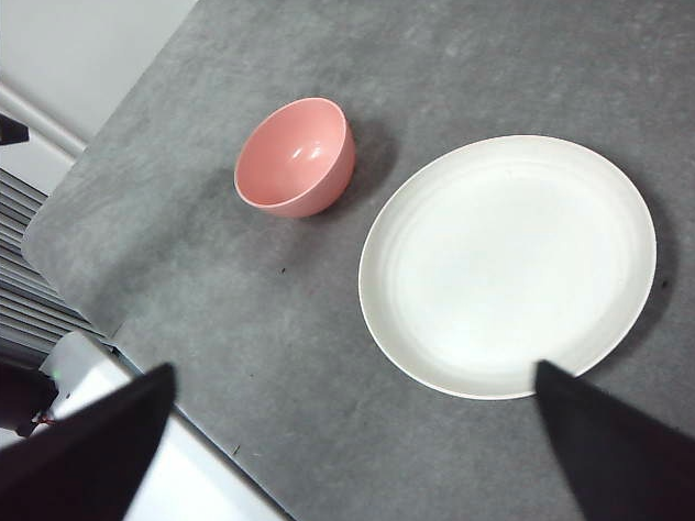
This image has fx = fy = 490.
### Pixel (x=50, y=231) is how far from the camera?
702 mm.

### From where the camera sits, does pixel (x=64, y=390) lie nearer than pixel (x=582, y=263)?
No.

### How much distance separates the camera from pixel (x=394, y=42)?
528 mm.

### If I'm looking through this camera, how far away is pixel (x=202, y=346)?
468 mm.

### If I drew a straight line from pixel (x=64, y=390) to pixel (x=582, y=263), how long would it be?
511 mm.

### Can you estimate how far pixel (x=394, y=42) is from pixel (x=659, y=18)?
245 mm.

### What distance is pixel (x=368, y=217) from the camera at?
442 mm.

